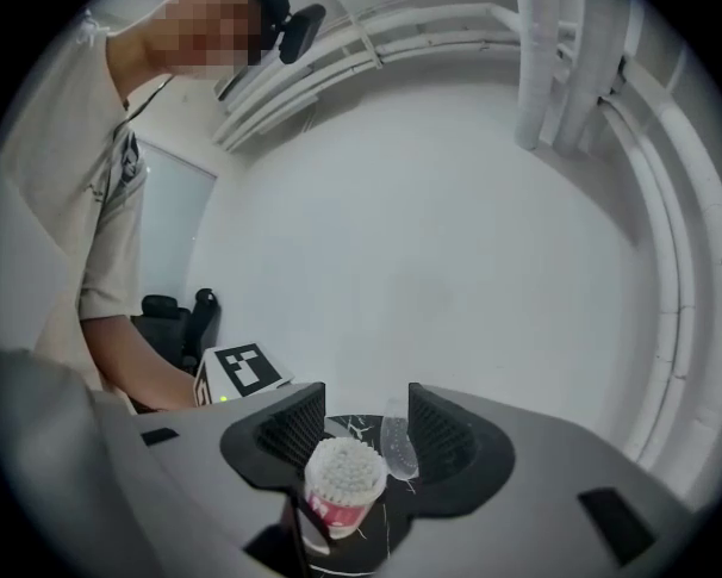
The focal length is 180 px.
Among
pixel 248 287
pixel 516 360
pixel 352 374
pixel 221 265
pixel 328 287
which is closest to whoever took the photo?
pixel 516 360

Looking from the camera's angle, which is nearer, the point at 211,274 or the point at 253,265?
the point at 253,265

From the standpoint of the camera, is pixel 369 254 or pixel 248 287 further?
pixel 248 287

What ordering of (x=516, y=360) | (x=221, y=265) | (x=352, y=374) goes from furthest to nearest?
(x=221, y=265), (x=352, y=374), (x=516, y=360)

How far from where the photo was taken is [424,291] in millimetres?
706

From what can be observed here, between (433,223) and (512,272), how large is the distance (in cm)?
38.0

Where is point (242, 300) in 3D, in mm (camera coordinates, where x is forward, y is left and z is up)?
(1364, 1002, -95)

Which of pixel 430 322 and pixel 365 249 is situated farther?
pixel 365 249

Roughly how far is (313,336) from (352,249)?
0.51 meters

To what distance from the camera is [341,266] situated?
0.92m

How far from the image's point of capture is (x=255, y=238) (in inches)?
55.28

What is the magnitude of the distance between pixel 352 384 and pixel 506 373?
0.66 meters

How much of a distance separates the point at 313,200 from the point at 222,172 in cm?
192.6

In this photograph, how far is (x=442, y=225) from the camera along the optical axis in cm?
70.5

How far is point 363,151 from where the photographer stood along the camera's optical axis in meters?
0.98

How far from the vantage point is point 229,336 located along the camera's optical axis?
142.4cm

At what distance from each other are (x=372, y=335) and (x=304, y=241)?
28.24 inches

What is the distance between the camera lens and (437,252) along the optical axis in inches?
27.63

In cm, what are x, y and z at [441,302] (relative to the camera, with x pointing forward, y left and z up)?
(66.9, -31.6, -5.1)

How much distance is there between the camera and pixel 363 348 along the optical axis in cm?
79.3

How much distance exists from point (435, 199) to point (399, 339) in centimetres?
64.0

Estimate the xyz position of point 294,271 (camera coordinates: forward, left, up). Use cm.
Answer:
(108.5, 41.3, 11.3)

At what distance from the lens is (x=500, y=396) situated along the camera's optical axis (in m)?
0.50
